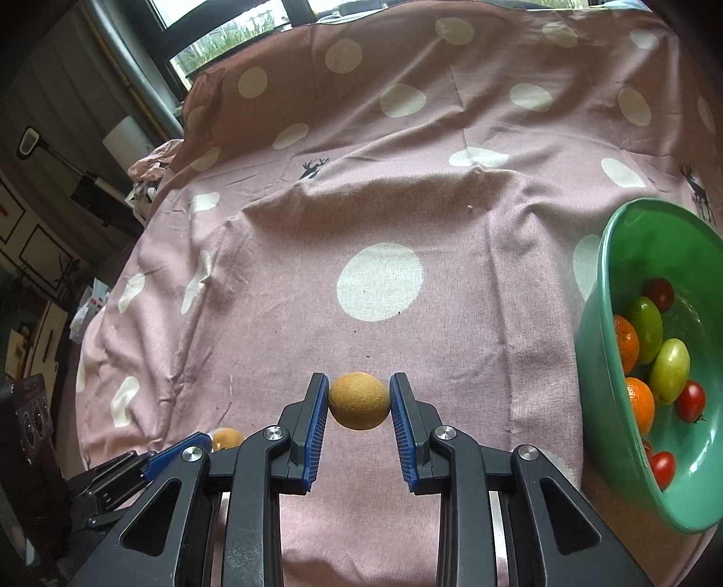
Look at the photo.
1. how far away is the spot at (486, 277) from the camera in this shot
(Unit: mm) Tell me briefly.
Close to 177 millimetres.
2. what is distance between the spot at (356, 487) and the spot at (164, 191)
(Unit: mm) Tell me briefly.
~613 millimetres
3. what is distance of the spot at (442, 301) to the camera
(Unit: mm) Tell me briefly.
191 millimetres, roughly.
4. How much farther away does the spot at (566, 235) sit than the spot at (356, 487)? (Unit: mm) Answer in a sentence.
It's 22 millimetres farther away.
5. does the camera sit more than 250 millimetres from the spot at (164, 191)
yes
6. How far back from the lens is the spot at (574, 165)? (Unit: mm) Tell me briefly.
217 millimetres or so.
